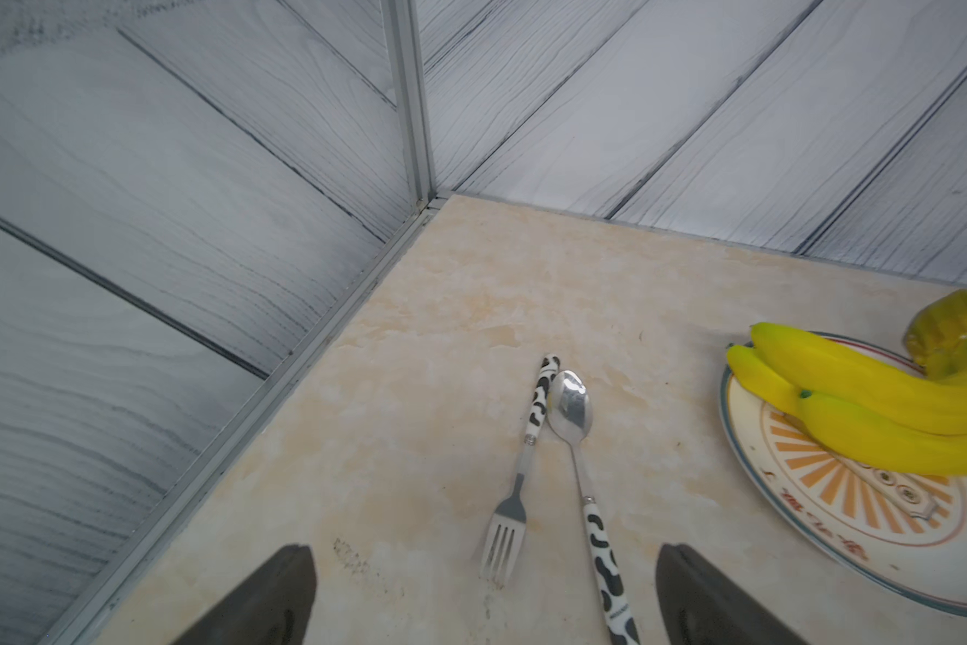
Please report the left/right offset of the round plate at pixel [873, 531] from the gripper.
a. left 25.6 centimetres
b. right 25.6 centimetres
b.

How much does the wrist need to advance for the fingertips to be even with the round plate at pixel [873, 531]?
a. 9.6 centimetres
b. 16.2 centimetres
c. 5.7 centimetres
a.

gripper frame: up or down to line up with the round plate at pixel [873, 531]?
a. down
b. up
a.

